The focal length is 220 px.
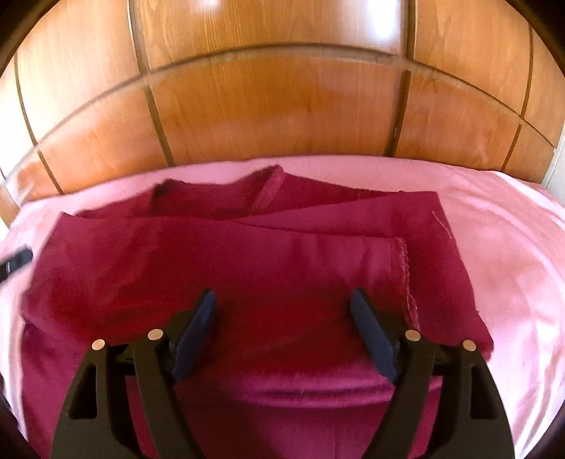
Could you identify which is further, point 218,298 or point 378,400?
point 218,298

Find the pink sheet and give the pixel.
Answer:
(501, 247)

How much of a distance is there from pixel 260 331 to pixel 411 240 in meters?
0.12

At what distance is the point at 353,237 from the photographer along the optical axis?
0.14m

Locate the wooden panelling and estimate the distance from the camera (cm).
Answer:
(283, 113), 28.2 cm

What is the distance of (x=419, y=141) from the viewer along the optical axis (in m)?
0.31

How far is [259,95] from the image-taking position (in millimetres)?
258

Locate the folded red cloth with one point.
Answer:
(265, 268)

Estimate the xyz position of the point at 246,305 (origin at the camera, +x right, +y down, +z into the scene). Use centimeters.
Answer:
(-1.9, 3.9, 11.4)

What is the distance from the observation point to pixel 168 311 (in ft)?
0.37

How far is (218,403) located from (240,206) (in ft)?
0.49

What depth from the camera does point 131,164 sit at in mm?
320

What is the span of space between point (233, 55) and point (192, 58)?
5.8 centimetres

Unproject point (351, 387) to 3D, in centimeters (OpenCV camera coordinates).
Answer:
(3.3, 7.2, 8.0)

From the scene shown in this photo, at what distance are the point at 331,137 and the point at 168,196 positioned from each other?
25.1 centimetres

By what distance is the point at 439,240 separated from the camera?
12.6 cm

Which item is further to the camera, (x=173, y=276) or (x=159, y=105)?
(x=159, y=105)

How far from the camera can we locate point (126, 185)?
0.28m

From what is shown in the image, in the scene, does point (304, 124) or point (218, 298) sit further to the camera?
point (304, 124)

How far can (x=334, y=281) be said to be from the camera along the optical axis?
0.12m
